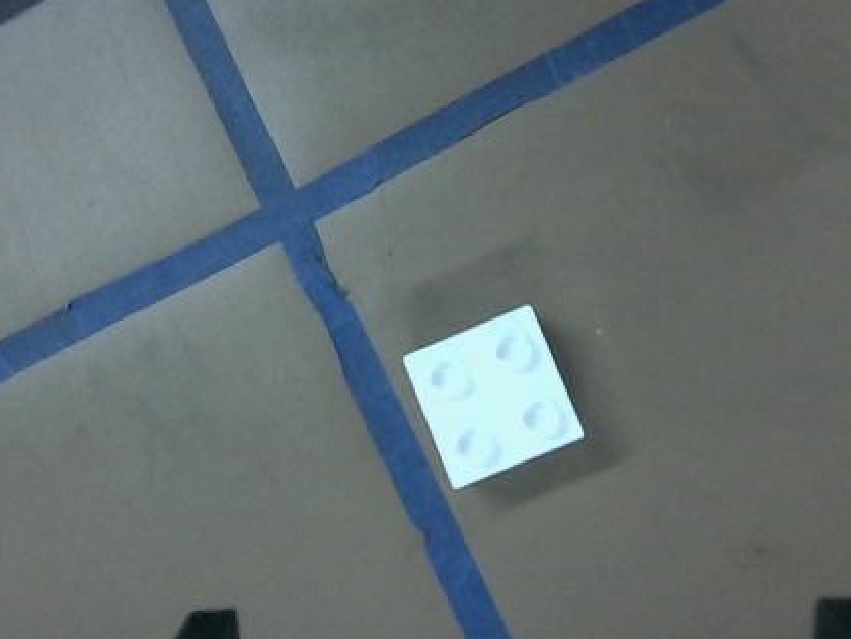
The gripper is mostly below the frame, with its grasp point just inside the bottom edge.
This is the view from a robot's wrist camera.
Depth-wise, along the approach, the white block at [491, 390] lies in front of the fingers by fifty-five millimetres.
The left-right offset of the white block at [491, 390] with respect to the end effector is three millimetres left.
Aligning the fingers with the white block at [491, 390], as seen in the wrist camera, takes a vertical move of twenty-nine millimetres up.
